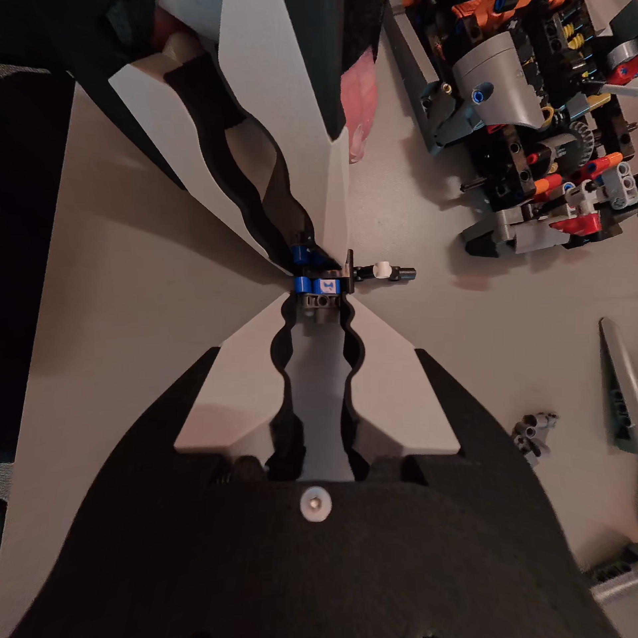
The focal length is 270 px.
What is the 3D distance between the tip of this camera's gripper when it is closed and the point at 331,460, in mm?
101

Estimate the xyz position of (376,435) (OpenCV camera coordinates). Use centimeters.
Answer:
(1.5, 2.9, 6.7)

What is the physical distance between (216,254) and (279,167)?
64mm

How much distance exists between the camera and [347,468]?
16.2cm

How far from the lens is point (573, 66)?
0.13 metres

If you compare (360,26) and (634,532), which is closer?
(360,26)

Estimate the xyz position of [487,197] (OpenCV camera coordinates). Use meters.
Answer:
(0.108, -0.078, 0.172)

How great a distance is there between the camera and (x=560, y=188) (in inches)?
5.70

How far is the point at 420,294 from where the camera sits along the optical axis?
168mm

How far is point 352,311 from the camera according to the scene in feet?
0.37

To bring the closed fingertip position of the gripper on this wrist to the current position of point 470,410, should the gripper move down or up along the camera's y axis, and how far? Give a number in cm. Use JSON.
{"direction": "down", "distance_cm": 3.9}

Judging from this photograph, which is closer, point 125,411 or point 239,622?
point 239,622

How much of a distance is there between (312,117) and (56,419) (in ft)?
0.64

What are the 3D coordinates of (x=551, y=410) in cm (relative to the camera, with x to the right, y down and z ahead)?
(15.2, 6.0, 17.5)

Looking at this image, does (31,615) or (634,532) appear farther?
(634,532)

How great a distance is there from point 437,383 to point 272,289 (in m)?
0.11

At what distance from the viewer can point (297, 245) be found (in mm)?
139

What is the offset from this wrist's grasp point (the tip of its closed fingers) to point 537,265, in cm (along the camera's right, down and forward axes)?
(14.3, -2.0, 2.3)

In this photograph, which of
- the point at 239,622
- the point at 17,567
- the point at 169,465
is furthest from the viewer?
the point at 17,567

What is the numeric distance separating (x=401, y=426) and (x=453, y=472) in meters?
0.01

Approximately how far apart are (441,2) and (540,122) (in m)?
0.11

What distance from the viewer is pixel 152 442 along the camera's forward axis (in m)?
0.06

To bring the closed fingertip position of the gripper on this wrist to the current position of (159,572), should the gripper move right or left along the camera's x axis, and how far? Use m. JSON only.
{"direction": "left", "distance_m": 0.025}

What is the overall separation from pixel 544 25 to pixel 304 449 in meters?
0.26

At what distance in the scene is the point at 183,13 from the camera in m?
0.09

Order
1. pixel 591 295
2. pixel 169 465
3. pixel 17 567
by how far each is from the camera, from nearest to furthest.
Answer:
pixel 169 465 < pixel 17 567 < pixel 591 295

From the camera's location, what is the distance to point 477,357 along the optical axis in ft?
0.56
